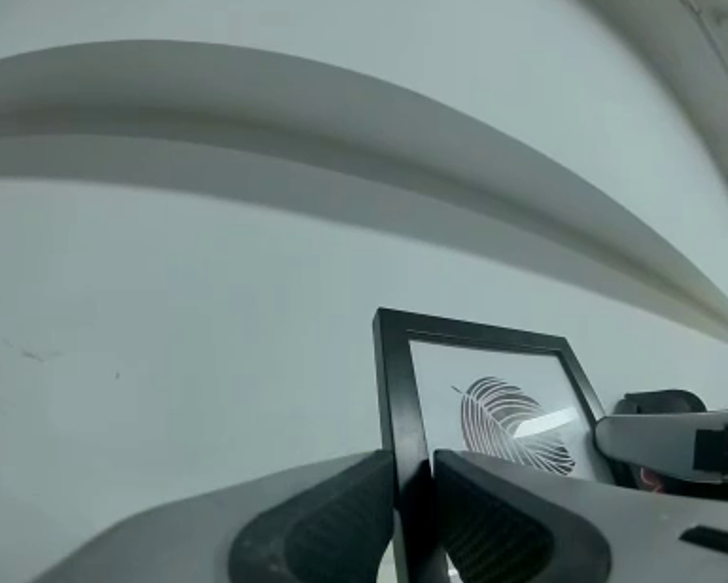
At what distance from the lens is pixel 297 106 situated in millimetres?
425

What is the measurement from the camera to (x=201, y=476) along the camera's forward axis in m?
0.350

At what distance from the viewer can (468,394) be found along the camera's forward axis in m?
0.131

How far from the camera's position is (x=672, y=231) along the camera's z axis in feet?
1.768

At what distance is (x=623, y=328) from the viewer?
0.615m

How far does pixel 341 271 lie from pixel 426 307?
6.17 inches

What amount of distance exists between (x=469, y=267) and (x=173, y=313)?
1.655ft

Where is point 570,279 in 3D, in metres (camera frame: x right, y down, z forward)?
(0.500, -0.037, 0.587)

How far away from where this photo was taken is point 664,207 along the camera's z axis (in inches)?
21.34

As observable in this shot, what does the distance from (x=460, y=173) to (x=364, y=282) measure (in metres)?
0.303

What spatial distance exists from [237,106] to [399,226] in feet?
1.142

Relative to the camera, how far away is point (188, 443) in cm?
35.6

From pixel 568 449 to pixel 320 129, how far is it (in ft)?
1.806

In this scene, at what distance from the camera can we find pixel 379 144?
0.496m

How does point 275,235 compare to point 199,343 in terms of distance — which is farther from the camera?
point 275,235

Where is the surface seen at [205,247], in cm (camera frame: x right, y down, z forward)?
(-24.2, -6.9, 41.7)

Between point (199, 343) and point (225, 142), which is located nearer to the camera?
point (199, 343)

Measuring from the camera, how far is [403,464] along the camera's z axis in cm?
10.7

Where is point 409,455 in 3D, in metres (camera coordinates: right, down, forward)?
(0.018, 0.070, 0.110)

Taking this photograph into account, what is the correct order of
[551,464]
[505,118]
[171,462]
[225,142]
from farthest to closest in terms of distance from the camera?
[225,142]
[505,118]
[171,462]
[551,464]

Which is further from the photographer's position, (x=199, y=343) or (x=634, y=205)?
(x=634, y=205)

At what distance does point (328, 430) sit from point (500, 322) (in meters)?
0.371

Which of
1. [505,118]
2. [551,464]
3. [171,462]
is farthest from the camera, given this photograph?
[505,118]
